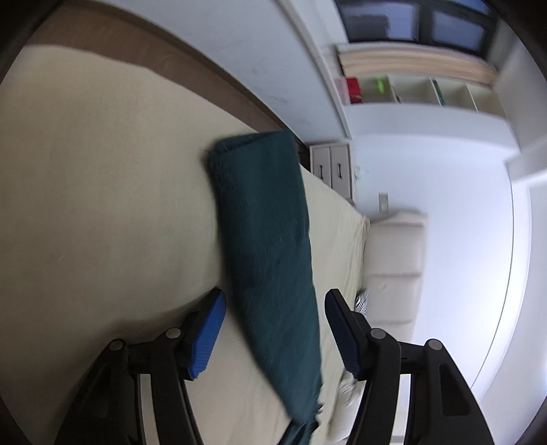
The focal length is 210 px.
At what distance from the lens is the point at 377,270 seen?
57.03 inches

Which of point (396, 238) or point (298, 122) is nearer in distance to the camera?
point (298, 122)

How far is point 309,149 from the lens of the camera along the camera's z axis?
1.491m

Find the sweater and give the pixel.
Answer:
(267, 240)

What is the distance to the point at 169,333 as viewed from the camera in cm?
6.8

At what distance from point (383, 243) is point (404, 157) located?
2.444ft

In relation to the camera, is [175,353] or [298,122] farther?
[298,122]

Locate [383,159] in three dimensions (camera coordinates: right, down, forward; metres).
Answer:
(0.907, -0.640, 1.486)

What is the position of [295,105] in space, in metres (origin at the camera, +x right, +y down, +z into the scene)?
(0.119, -0.711, 0.978)

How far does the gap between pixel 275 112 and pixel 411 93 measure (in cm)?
129.7

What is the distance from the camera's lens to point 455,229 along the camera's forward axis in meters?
1.284

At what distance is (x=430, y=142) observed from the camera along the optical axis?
113.2 centimetres

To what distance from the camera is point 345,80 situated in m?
1.364

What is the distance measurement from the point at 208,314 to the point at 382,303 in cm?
167.4

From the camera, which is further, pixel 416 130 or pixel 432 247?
pixel 432 247

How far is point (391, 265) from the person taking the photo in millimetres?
1414

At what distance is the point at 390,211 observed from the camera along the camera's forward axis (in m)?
1.543

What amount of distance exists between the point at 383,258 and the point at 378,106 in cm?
117.5
